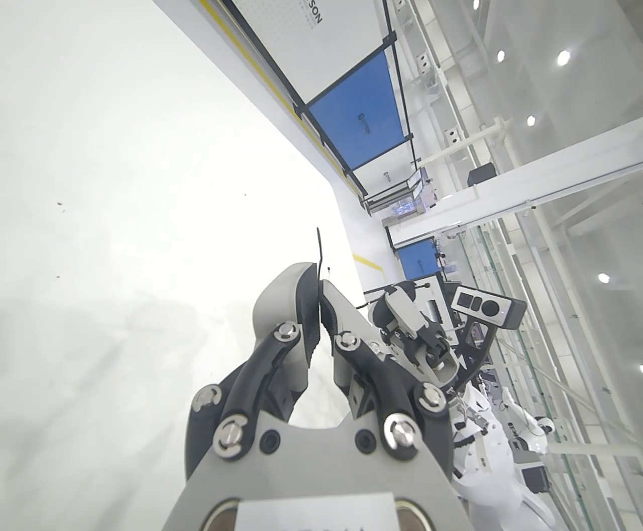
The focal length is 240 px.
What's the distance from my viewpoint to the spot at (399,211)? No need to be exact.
About 384 cm
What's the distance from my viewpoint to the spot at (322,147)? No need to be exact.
About 279 cm
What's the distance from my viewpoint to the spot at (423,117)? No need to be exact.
About 370 cm
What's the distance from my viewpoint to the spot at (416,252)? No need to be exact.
About 385 cm
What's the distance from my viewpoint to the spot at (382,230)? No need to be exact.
About 408 cm
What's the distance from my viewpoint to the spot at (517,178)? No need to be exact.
About 245 cm
